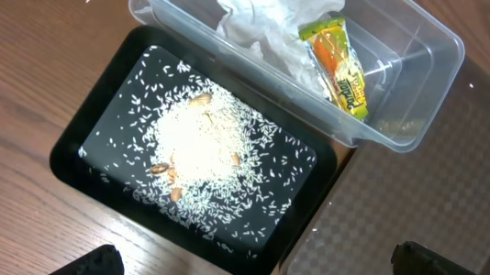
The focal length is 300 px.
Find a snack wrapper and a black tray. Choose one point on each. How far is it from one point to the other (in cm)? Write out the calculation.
Snack wrapper: pixel (333, 54), depth ≈ 34.2 cm
Black tray: pixel (83, 173), depth ≈ 33.5 cm
Difference in the image plane ≈ 31.6 cm
Depth difference = 34.2 − 33.5 = 0.7 cm
Distance = √(difference in the image plane² + depth difference²) = √(31.6² + 0.7²) = 31.6 cm
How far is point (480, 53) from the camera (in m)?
0.424
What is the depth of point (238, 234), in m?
0.373
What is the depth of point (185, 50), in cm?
34.3
